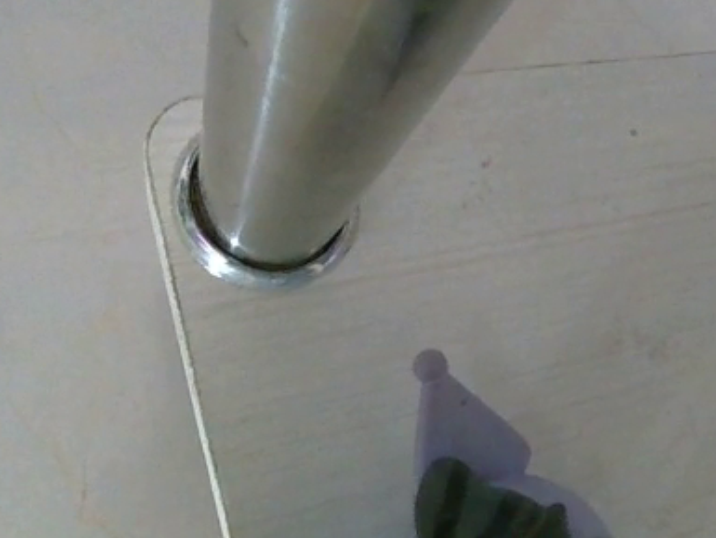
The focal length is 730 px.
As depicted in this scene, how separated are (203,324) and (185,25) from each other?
114 mm

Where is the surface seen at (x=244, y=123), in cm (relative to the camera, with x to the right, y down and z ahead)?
(-1.3, -1.7, 8.8)

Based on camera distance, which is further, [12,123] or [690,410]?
[12,123]

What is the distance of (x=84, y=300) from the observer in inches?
7.09

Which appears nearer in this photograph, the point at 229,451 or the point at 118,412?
the point at 229,451

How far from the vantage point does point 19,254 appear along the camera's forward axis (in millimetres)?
179

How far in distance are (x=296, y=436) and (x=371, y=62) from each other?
69mm

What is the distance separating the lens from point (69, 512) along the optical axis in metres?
0.166

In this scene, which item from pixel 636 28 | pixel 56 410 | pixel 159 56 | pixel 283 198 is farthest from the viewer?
pixel 636 28

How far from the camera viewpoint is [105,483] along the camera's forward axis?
170 millimetres

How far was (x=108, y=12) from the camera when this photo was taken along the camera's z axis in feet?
0.661

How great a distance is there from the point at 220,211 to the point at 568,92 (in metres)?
0.078

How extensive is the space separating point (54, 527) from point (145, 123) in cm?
10.1

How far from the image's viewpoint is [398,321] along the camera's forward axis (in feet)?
0.423

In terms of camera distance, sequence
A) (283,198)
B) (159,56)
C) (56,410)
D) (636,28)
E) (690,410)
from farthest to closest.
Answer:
(636,28)
(159,56)
(56,410)
(690,410)
(283,198)

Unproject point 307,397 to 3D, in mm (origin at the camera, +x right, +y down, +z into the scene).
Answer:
(-8, 21, 122)

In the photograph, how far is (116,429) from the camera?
6.84 inches

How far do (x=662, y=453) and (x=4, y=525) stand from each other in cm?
14.1

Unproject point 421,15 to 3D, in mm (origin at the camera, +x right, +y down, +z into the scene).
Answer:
(5, -21, 63)

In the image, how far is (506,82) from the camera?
14.7cm

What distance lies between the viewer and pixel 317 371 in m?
0.123

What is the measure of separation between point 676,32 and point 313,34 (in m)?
0.223

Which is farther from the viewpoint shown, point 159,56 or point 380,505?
point 159,56
